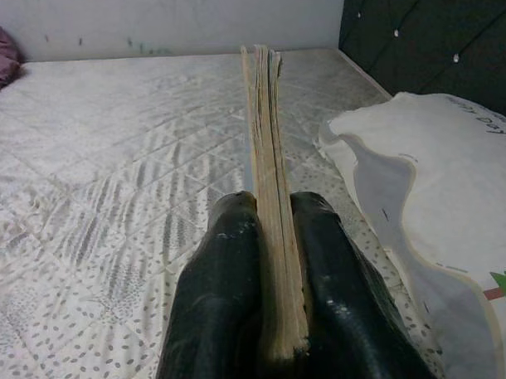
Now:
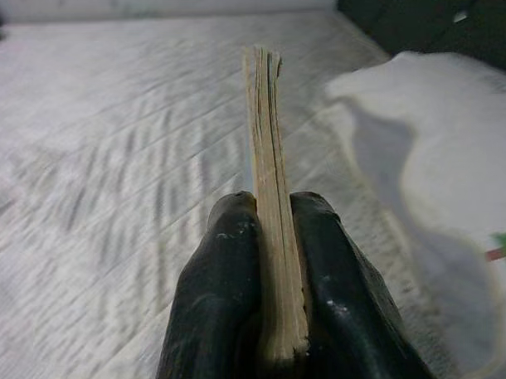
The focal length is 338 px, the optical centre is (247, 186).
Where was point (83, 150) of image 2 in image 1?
[95, 183]
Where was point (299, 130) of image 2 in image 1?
[303, 164]
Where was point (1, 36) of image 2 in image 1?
[23, 73]
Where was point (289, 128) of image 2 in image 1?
[294, 163]
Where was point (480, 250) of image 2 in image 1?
[480, 289]
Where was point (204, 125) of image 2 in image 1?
[211, 160]
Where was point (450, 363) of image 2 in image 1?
out of view
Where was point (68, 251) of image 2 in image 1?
[78, 283]
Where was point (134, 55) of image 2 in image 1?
[146, 91]
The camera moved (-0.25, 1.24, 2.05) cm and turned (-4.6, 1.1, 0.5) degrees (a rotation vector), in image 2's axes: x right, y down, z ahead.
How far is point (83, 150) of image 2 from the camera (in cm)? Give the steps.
Same point in image 1: (95, 183)
Lens distortion: small
With the camera's turn undone = (95, 183) rotated by (4.6, -1.1, -0.5) degrees = (86, 157)
Shift in y = 157 - 150 = 7 px, too small to triangulate
Depth by eye: about 68.3 cm
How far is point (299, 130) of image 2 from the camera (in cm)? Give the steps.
Same point in image 1: (303, 164)
Lens distortion: small
With the camera's turn undone = (303, 164) rotated by (4.6, -1.1, -0.5) degrees = (296, 136)
Shift in y = 136 - 130 = 6 px, too small to triangulate
Depth by eye: about 73.4 cm
